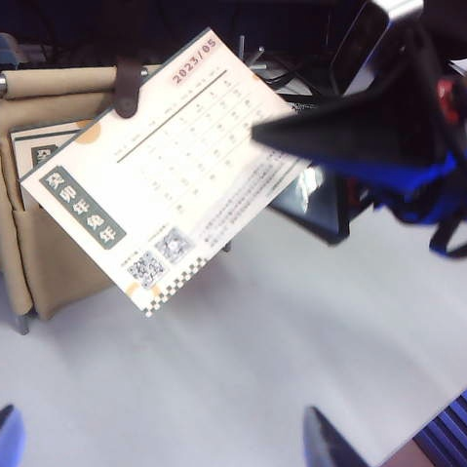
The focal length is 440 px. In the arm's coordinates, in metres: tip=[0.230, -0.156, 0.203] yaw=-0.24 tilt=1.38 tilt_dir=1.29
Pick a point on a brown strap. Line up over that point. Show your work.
Brown strap: at (129, 87)
Where the gripper would land: below the image
Gap right in the image ≈ -0.032 m
Gap up in the image ≈ 0.195 m
Image right, in the arm's axes = (cos(yaw), sin(yaw)) = (cos(-0.24), sin(-0.24)) = (0.971, -0.238)
Image up, in the arm's axes = (-sin(yaw), cos(yaw)) = (0.238, 0.971)
Move = gap right · image right + gap up · image up = -0.032 · (0.971, -0.238) + 0.195 · (0.238, 0.971) = (0.015, 0.197) m
New position = tip + move = (0.230, -0.156) + (0.015, 0.197) = (0.245, 0.041) m
Distance to move = √(0.015² + 0.197²) = 0.198 m
Lined up before the move (within 0.02 m)? 0.198 ≥ 0.02, so no
